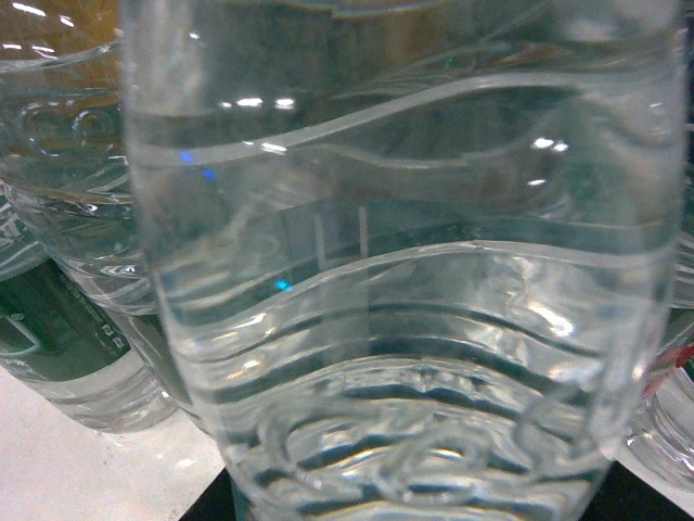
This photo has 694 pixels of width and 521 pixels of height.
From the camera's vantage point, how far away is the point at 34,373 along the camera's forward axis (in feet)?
0.52

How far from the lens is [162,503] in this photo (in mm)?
192

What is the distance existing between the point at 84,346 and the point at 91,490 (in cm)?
8.8

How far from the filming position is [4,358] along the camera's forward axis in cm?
14.9

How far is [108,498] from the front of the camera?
0.19 meters

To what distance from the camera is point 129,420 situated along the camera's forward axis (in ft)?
0.67

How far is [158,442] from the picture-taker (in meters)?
0.21

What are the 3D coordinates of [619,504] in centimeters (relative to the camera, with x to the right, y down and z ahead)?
(4.2, 3.7, 6.8)

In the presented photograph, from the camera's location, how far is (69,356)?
0.15 m

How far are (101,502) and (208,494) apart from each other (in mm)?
159

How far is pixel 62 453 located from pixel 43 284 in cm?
12.5

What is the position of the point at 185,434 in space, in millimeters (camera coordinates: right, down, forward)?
(-83, 81, 212)

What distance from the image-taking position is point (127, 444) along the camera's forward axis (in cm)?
21.0

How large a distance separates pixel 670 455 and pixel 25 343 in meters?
0.24

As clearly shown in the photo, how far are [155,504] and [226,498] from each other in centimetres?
14.8

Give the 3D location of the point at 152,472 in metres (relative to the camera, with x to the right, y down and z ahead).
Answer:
(-0.094, 0.094, 0.201)

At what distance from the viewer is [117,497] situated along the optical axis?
194 millimetres

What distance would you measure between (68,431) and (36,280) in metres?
0.13
